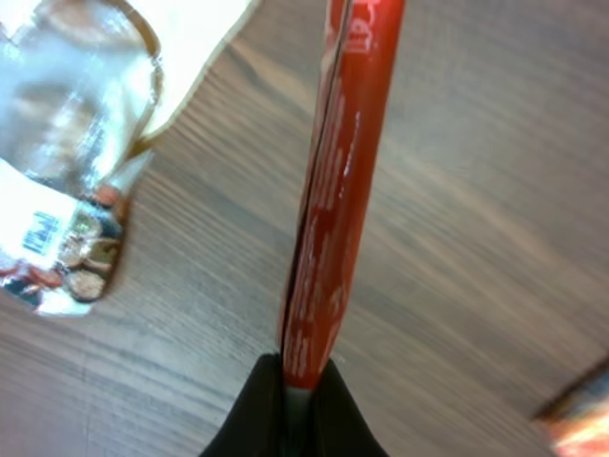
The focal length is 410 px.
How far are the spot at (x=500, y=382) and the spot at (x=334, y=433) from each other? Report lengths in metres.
They're about 0.211m apart.
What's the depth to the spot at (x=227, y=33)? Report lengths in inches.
The spot at (x=227, y=33) sits about 8.3in away.
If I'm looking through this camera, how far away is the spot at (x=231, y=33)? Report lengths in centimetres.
Around 21.1cm.
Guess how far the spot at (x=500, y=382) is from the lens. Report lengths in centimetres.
It's 23.3cm away.
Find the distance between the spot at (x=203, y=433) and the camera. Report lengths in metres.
I'd say 0.247m.
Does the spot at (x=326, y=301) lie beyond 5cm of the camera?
yes
